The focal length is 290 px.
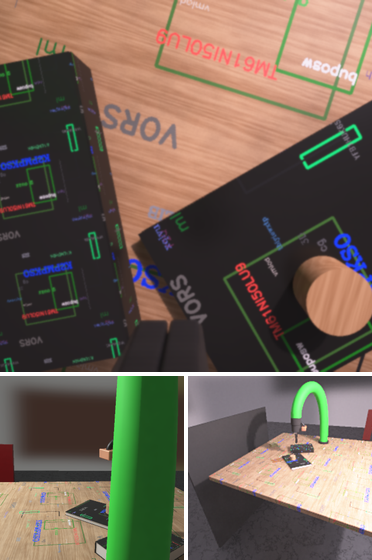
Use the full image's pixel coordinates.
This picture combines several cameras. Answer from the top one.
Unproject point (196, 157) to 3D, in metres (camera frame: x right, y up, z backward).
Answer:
(0.007, 0.019, -0.199)

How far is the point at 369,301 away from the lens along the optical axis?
0.155m

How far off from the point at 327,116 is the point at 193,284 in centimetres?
14.3

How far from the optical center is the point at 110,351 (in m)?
0.178

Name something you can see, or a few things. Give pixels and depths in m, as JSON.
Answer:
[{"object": "cylinder", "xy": [333, 295], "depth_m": 0.157}, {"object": "book", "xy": [318, 206], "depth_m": 0.182}]

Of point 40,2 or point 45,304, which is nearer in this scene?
point 45,304

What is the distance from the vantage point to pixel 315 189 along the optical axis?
182 millimetres

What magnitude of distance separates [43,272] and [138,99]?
124mm

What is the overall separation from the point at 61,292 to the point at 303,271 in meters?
0.146

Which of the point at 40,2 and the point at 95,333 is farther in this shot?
the point at 40,2

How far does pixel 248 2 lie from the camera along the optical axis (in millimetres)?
193

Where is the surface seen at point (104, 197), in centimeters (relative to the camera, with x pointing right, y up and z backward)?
(-4.9, -0.7, -18.2)

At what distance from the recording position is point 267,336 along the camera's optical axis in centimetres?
18.7

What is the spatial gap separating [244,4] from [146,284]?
0.201 m

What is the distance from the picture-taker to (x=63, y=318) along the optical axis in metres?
0.180

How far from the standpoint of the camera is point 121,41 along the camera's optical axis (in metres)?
0.201

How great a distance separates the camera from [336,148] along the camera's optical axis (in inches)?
7.08
